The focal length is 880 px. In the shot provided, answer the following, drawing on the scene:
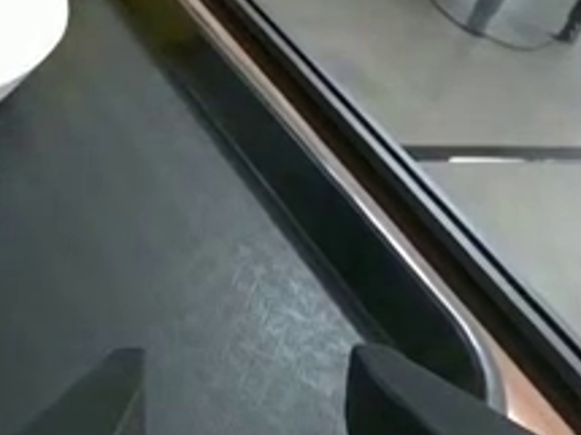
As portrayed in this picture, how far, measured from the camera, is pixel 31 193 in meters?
0.332

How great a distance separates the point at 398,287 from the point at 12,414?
16.0 cm

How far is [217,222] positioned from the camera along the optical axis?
363 millimetres

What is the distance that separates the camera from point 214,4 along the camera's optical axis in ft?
1.756

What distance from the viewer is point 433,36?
310.9 cm

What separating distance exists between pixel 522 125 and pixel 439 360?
256.7 cm

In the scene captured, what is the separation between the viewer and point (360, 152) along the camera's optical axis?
17.10 inches

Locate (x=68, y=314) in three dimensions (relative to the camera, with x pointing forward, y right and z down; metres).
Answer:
(0.290, -0.075, 0.033)

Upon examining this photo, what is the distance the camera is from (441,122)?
8.473ft

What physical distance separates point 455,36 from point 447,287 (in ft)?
9.593

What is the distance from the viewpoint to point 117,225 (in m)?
0.338

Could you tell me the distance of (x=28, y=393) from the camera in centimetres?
25.8

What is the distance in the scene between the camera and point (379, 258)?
0.356 metres

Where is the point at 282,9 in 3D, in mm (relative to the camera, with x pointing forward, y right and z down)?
(2818, -37, -655)

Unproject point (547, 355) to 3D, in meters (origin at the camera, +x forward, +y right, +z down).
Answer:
(0.359, 0.099, 0.055)

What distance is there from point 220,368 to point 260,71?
228mm

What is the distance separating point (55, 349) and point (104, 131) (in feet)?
0.446
